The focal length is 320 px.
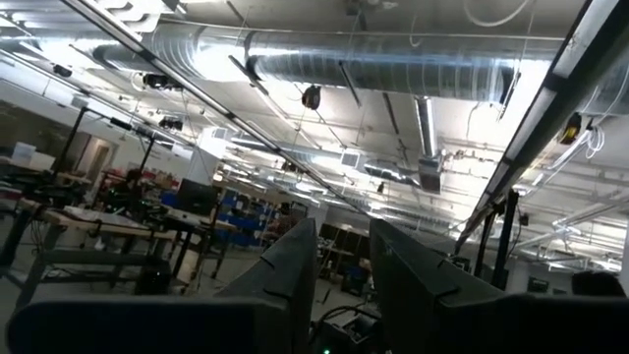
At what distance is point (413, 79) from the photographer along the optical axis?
2.40 metres

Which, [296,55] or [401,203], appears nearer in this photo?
[296,55]

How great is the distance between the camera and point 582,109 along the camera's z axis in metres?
2.10

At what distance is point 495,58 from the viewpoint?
6.677 feet

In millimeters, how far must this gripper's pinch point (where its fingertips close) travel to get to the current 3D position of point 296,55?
2755

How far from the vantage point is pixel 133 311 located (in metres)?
0.04

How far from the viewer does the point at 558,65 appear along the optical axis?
144.7 cm

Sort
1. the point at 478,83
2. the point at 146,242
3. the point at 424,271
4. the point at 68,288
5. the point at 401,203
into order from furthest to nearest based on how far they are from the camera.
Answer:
the point at 401,203 > the point at 146,242 > the point at 68,288 > the point at 478,83 > the point at 424,271

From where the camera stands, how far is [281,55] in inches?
106.58

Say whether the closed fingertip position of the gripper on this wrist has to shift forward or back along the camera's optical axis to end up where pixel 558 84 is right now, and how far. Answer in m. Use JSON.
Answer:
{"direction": "forward", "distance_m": 1.391}

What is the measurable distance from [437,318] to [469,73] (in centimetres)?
248.9

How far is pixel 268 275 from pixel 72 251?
3727 millimetres

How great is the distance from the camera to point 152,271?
3168mm

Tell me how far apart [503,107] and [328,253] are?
4.11 meters

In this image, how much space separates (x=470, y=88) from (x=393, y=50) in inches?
24.68

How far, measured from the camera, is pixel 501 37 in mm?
2038

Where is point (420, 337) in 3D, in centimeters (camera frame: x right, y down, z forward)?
(2.2, 3.4, 6.7)

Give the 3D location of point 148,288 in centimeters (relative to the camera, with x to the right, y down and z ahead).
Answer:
(-166.1, 107.9, 313.3)

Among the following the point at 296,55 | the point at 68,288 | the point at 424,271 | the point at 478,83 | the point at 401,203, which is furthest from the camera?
the point at 401,203

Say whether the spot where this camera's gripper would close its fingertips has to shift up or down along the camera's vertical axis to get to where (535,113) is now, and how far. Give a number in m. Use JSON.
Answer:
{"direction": "up", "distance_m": 0.395}

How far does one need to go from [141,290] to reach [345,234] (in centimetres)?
357.1

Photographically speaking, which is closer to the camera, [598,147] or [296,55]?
[296,55]

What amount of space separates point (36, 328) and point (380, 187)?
6013mm

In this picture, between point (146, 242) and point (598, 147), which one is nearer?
point (598, 147)

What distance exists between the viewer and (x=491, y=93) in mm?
2291

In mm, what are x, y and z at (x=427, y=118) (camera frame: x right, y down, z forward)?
(1205, -667, 3465)

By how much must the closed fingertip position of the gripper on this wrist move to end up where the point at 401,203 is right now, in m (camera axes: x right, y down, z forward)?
(1.545, 0.408, 5.722)
